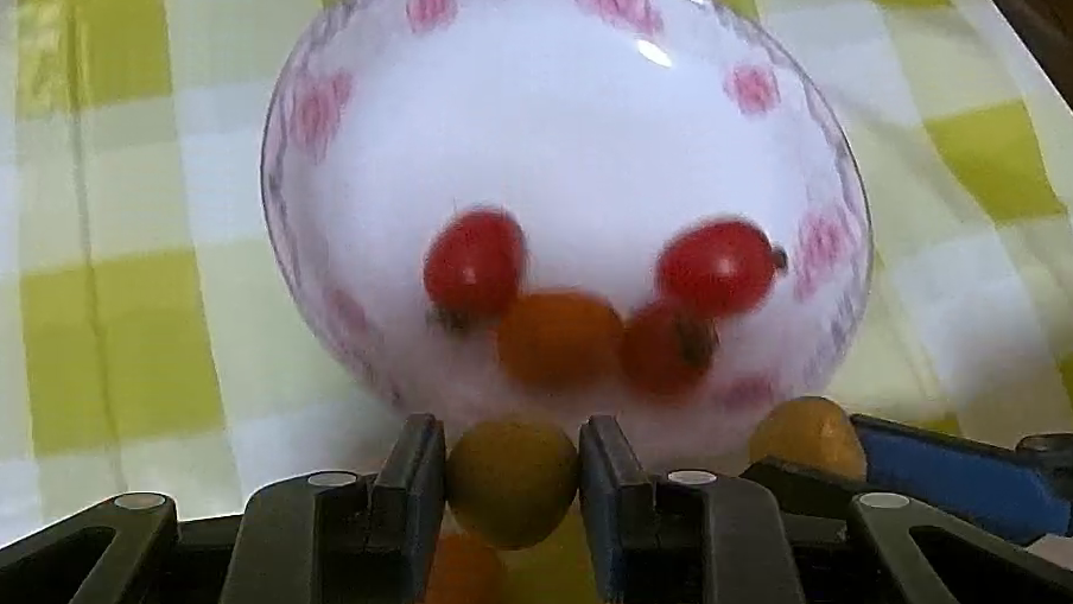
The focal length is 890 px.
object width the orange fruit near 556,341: 3.2 cm
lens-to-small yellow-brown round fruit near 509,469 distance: 14.3 cm
